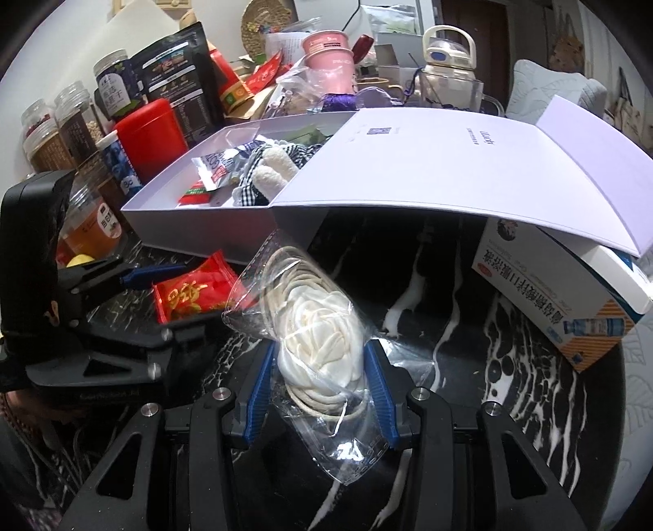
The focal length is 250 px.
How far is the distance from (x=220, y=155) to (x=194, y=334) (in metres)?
0.218

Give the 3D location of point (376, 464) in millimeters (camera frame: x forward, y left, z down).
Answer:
(95, -27, 90)

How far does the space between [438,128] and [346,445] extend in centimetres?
22.8

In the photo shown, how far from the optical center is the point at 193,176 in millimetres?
304

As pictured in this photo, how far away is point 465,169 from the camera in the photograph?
0.115 meters

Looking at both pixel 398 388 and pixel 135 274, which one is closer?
pixel 398 388

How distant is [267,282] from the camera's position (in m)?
0.125

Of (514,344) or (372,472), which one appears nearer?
(372,472)

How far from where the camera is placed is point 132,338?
0.331ft

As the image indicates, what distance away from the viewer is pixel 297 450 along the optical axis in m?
0.106

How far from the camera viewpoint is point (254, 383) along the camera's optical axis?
82mm

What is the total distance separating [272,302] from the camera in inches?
4.71

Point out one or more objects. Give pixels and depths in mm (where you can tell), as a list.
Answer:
- red tin (151, 139): 243 mm
- red pouch (192, 294): 145 mm
- medicine carton (571, 298)

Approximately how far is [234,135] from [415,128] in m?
0.289

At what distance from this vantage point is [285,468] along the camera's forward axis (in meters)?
0.100

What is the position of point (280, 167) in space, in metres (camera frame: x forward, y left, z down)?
(0.178, 0.032, -0.085)

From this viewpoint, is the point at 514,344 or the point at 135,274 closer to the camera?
the point at 514,344

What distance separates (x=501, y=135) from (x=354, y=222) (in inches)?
6.16
